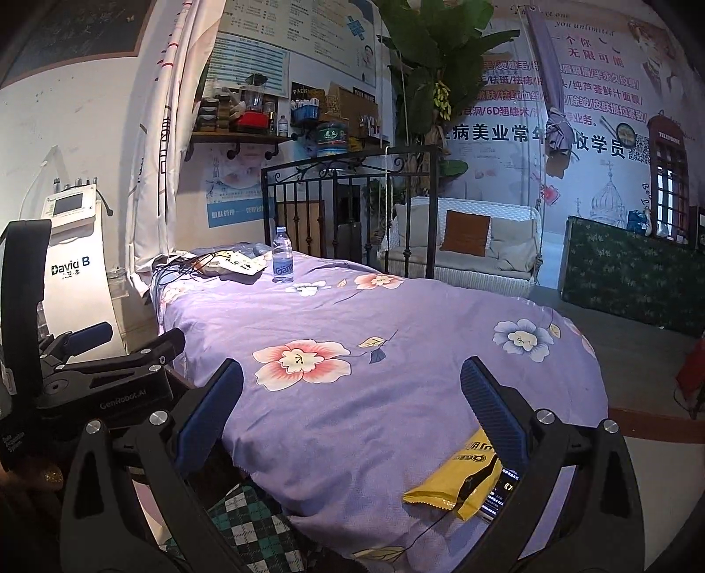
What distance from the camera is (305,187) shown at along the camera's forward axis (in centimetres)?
154.2

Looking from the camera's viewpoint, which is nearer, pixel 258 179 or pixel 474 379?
pixel 474 379

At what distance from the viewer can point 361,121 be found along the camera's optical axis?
2278 mm

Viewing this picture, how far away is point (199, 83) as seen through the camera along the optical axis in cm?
90.5

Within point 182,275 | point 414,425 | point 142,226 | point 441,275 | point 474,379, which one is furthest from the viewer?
point 441,275

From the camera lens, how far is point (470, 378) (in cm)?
10.6

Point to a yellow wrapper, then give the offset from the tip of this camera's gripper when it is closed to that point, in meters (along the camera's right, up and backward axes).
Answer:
(467, 480), offset (0.094, -0.125, -0.039)

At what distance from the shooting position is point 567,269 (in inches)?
67.84

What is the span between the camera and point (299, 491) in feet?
0.73

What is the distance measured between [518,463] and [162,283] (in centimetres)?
110.5

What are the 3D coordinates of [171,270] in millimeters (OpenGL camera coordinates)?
(-763, 64, -949)

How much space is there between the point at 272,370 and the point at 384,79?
322.2cm

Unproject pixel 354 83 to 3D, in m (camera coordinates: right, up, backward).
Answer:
(0.012, 2.063, -2.209)

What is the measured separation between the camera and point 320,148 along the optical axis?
1.87 m

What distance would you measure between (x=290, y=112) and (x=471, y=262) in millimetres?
1732

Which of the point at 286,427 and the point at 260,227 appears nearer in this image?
the point at 286,427

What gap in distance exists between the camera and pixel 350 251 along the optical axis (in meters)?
2.04

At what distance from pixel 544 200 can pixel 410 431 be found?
264.3 centimetres
